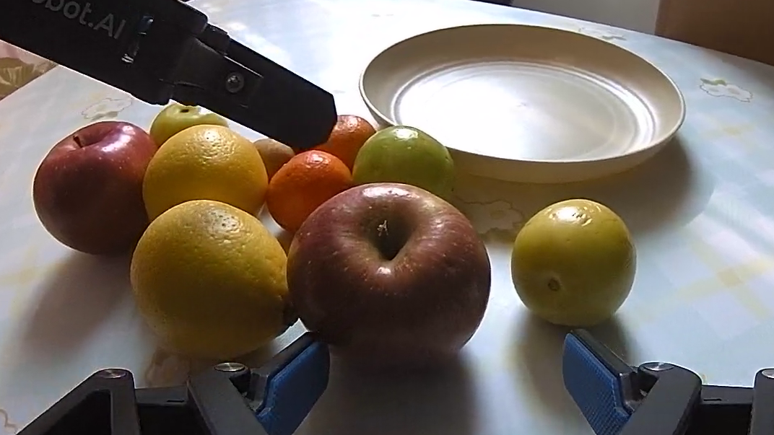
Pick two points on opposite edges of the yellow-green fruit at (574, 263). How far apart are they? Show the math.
Physical size ≈ 4.5 cm
Endpoints: (510, 263), (635, 263)
Size in pixels = 635 − 510 = 125 px
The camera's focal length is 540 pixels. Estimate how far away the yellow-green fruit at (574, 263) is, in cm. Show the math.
Distance = focal length × physical size ÷ size in pixels = 540 × 4.5 ÷ 125 = 19.4 cm
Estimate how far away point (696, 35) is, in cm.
48.9
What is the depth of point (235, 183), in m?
0.211
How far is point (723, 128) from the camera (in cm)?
32.7
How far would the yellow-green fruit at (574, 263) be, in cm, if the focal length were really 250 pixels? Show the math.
Distance = focal length × physical size ÷ size in pixels = 250 × 4.5 ÷ 125 = 9.0 cm
